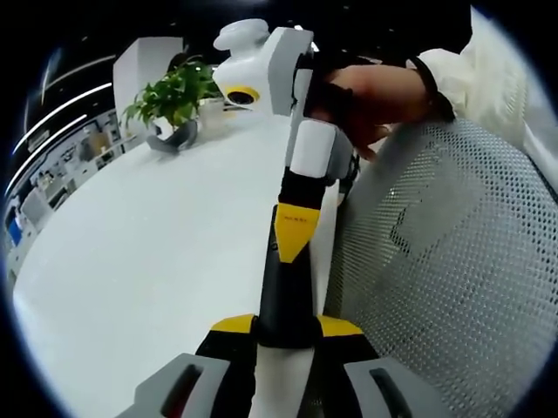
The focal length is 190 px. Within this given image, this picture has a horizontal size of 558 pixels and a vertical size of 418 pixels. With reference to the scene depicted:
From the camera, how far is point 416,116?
0.344ft

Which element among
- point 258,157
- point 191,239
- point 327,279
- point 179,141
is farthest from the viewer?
point 179,141

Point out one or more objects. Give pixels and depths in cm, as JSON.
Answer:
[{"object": "black remote", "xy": [283, 287], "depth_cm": 11.8}, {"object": "white worktop", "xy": [131, 252], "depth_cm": 16.3}]

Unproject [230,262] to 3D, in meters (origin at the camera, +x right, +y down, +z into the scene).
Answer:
(-0.053, 0.036, 0.162)

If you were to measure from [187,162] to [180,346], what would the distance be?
391 millimetres

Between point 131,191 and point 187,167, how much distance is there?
0.473 ft

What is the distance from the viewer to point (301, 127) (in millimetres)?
88

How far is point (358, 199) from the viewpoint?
189mm

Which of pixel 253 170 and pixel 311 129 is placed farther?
pixel 253 170

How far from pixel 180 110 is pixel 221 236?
517mm

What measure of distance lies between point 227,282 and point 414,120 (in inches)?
8.47

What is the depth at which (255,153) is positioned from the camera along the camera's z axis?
0.378m

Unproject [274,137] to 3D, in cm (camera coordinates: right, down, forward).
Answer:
(-4.1, -24.7, 48.7)

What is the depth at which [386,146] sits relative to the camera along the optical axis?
15.8cm

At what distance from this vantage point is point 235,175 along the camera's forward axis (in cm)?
29.8

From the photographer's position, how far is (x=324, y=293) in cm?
13.6

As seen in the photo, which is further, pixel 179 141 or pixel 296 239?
pixel 179 141

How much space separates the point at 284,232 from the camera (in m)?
0.121
